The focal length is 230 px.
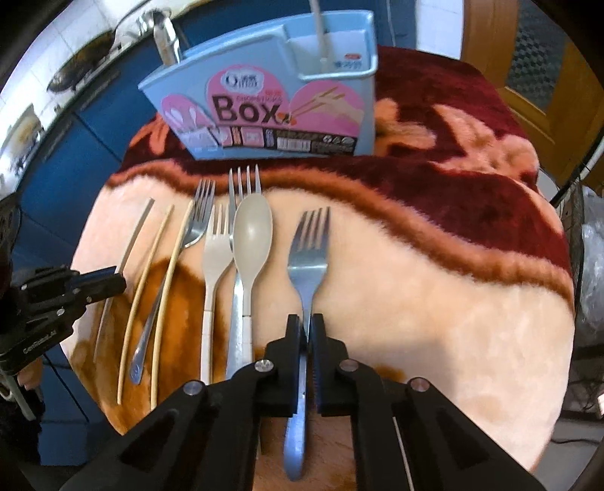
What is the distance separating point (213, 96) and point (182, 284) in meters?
0.141

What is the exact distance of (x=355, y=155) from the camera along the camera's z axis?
0.163 m

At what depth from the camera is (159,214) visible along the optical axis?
0.189 m

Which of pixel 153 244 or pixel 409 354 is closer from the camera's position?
pixel 409 354

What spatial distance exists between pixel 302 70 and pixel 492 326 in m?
0.189

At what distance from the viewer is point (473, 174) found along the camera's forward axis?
5.21 inches

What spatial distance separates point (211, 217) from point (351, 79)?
14.0cm

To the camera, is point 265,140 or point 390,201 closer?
point 390,201

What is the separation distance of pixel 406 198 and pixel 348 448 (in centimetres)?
15.6

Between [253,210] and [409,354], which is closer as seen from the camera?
[409,354]

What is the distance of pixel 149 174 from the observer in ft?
0.732

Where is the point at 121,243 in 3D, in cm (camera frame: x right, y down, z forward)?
(-19.5, -2.0, 19.3)

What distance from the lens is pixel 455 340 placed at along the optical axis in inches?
4.05

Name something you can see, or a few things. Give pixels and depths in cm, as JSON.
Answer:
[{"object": "beige plastic spoon", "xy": [252, 234], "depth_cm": 14.5}, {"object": "fuzzy peach-and-maroon blanket", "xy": [434, 302], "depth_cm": 11.3}, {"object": "beige plastic fork", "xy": [217, 253], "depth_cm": 15.5}, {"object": "light-blue plastic utensil box", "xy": [272, 102], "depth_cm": 12.9}, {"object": "shiny steel fork", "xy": [308, 261], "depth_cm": 13.1}]

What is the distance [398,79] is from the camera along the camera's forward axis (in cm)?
19.8

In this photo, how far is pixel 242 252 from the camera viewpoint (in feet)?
0.468

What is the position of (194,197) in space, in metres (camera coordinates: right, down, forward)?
(-0.094, -0.056, 0.181)

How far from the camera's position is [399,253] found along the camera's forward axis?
0.128 metres
